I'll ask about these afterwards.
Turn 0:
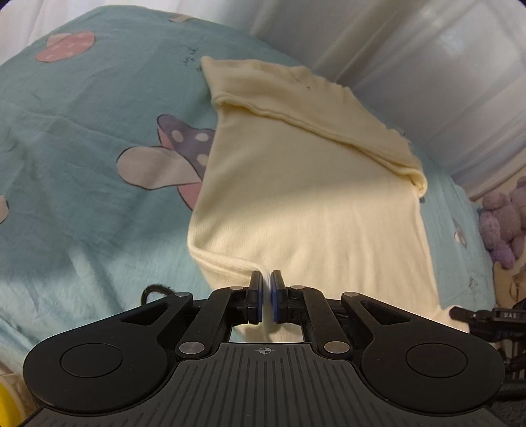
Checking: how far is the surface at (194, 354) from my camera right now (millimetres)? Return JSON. {"value_mm": 57}
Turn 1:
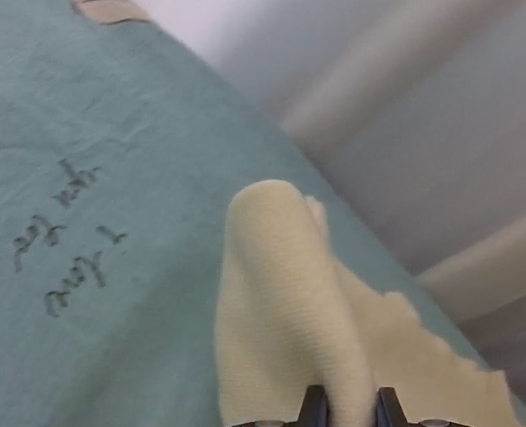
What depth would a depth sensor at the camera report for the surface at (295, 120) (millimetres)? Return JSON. {"value_mm": 431}
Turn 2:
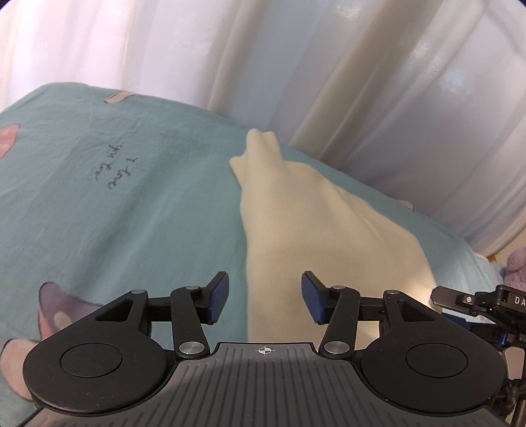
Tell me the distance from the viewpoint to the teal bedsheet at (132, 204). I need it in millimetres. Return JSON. {"value_mm": 225}
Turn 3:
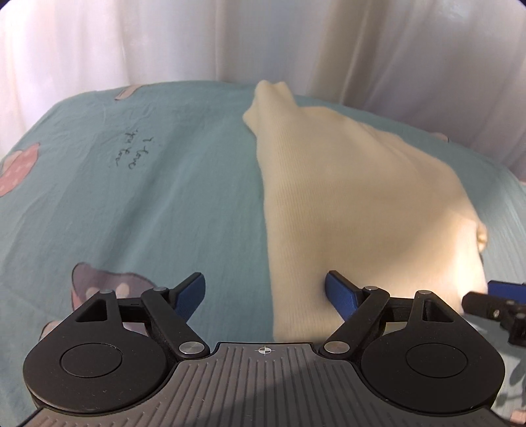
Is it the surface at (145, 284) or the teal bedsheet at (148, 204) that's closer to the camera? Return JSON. {"value": "surface at (145, 284)"}
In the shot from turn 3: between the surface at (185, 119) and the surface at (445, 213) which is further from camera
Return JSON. {"value": "surface at (185, 119)"}
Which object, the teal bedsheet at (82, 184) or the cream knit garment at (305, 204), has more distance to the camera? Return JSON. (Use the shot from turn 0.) {"value": "cream knit garment"}
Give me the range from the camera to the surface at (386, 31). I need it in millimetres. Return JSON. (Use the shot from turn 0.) {"value_mm": 405}
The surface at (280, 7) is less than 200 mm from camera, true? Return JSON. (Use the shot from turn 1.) {"value": false}
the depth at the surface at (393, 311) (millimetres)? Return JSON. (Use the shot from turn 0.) {"value_mm": 78}
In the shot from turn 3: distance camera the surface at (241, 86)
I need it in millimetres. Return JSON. {"value_mm": 390}
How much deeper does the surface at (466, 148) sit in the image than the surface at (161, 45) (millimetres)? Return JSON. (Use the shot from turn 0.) {"value_mm": 313}
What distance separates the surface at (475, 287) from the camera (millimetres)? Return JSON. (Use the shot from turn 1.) {"value_mm": 439}
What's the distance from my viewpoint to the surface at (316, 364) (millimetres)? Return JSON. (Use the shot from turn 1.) {"value_mm": 137}
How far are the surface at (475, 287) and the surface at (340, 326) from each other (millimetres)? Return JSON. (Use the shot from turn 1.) {"value_mm": 345}
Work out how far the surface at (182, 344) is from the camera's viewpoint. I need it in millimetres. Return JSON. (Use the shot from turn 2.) {"value_mm": 62}
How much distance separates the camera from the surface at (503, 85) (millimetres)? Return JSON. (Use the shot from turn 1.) {"value_mm": 367}
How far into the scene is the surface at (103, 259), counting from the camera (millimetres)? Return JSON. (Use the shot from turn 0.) {"value_mm": 149}
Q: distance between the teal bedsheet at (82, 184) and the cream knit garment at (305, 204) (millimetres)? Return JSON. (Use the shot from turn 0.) {"value_mm": 218}
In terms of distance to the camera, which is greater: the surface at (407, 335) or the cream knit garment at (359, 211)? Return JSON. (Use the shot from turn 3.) {"value": "cream knit garment at (359, 211)"}
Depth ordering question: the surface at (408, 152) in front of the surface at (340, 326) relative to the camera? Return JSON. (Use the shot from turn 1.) {"value": false}
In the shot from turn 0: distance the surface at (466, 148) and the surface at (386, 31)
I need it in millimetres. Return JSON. {"value_mm": 520}
